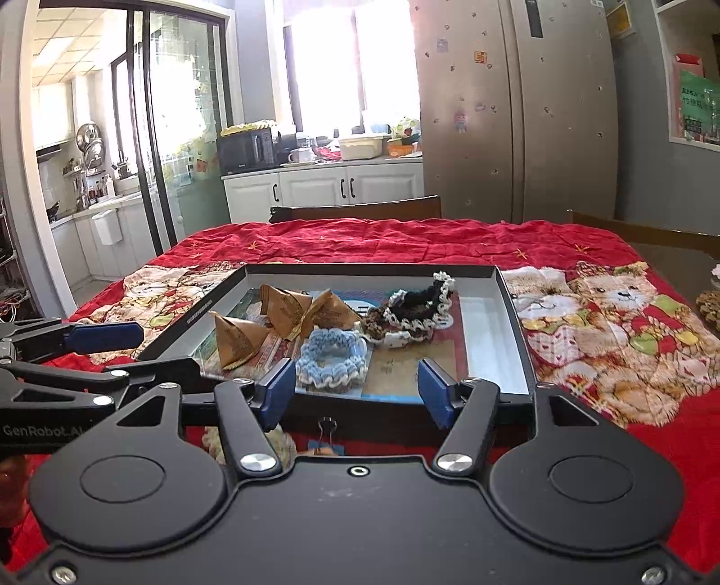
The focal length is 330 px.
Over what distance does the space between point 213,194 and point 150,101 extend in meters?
0.85

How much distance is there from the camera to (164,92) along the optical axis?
1642mm

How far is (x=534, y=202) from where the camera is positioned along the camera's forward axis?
1.28m

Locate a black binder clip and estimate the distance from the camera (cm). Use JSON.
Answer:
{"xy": [326, 428], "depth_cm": 20.8}

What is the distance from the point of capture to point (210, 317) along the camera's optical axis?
356mm

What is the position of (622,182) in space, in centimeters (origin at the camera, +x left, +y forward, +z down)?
(-120.9, 112.7, -46.4)

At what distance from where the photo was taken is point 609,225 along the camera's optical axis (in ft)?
2.03

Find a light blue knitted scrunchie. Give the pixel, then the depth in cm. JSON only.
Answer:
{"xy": [333, 360], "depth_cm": 27.0}

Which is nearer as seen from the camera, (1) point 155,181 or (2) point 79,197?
(1) point 155,181

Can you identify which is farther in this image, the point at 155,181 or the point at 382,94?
the point at 382,94

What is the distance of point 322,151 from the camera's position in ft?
6.68

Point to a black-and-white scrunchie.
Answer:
(423, 302)

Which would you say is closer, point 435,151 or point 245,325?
point 245,325

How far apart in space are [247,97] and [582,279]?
2.58m

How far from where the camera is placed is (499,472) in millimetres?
50

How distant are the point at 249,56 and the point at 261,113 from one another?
0.50 meters

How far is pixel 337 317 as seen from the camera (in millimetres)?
313

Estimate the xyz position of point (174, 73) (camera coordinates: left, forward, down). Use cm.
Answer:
(124.0, 168.1, -141.7)

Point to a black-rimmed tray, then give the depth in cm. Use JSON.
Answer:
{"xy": [505, 299], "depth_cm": 30.6}

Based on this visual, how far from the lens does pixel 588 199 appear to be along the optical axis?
1.19m

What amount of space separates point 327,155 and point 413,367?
196.6cm
